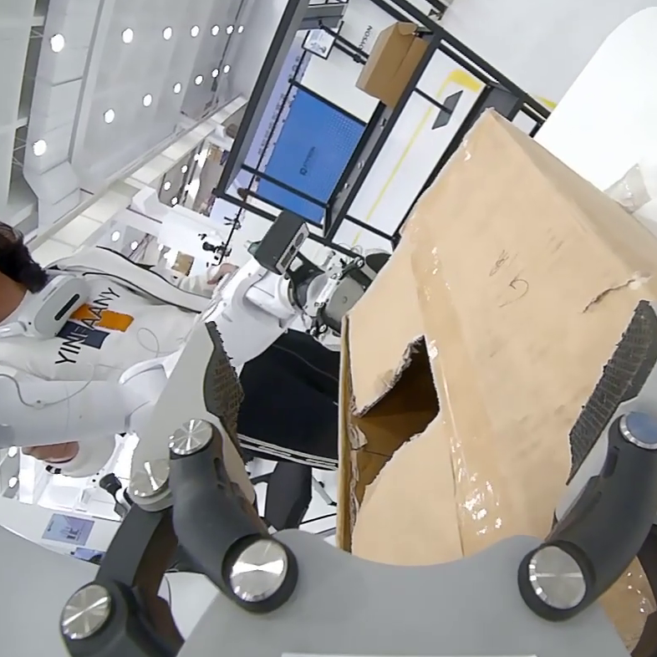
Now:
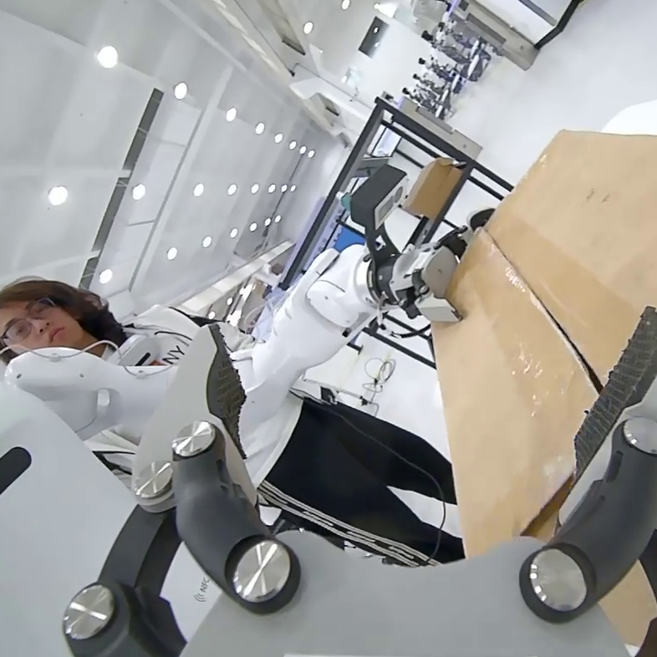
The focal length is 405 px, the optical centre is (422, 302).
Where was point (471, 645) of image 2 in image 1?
on the gripper
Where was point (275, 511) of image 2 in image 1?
hidden
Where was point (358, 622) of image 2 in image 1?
on the gripper
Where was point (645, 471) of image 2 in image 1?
on the gripper
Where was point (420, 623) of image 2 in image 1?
on the gripper
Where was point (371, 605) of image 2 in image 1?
on the gripper
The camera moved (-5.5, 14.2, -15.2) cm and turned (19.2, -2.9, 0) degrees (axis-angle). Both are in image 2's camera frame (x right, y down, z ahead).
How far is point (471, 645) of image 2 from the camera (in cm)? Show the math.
Match in image 1: it moves with the camera, so can't triangulate
Depth: about 5.2 cm
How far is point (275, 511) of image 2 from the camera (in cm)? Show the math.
Match in image 1: hidden, so can't triangulate
Depth: about 89.2 cm
